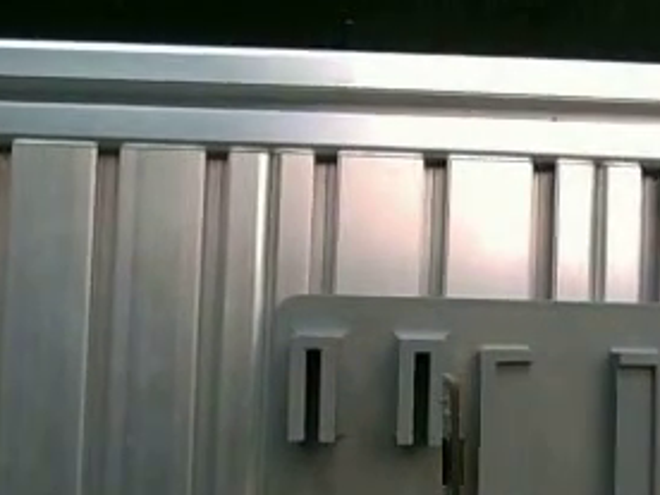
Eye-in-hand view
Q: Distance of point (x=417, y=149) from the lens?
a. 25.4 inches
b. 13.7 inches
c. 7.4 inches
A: b
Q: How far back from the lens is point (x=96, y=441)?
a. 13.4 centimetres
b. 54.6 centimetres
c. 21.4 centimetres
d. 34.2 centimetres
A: d
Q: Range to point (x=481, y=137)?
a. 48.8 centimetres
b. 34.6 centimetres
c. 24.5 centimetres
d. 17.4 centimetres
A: b
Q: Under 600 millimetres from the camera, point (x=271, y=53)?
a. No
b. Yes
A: b
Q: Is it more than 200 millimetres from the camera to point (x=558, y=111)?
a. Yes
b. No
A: a
